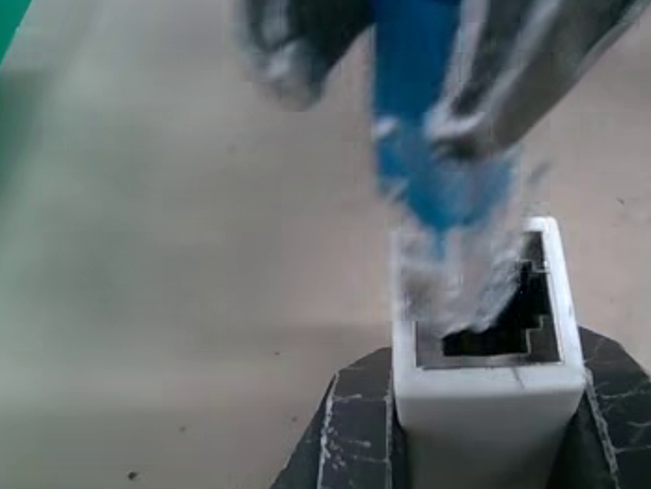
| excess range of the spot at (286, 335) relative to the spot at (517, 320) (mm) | 25 |
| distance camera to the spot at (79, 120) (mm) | 135 |
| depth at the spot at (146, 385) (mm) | 101 |
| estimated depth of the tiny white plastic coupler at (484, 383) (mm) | 67 |
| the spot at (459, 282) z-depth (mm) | 61 |
